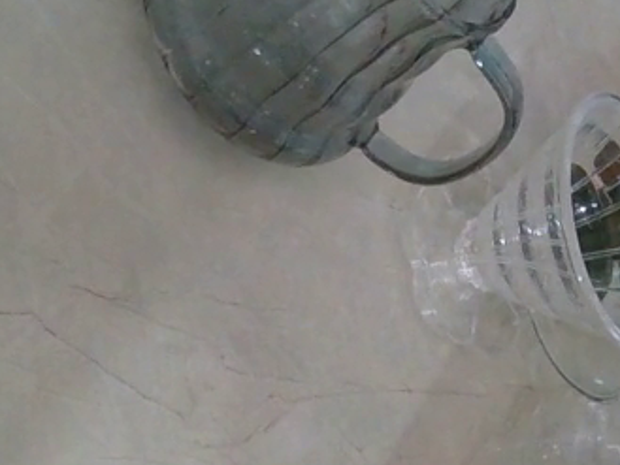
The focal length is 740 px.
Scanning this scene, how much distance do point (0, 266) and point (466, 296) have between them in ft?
0.71

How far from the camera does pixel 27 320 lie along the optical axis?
0.684 feet

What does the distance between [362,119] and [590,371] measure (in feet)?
0.54

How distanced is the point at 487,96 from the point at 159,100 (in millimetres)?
207

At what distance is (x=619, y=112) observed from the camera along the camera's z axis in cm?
31.0

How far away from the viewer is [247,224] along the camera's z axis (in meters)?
0.27

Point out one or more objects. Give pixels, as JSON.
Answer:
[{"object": "clear cone", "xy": [566, 228]}]

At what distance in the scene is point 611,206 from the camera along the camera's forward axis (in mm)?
337

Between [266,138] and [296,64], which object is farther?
[266,138]

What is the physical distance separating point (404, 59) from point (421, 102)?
5.04 inches

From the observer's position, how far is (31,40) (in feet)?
0.75

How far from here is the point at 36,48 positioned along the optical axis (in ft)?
0.76

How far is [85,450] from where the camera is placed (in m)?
0.21

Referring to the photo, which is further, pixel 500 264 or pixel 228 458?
pixel 500 264

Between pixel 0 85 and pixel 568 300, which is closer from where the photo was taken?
pixel 0 85

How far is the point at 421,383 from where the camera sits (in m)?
0.32

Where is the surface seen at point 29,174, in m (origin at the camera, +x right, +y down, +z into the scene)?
(-0.083, -0.017, 0.219)

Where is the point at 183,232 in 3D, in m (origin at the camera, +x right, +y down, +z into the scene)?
(-0.043, 0.000, 0.252)
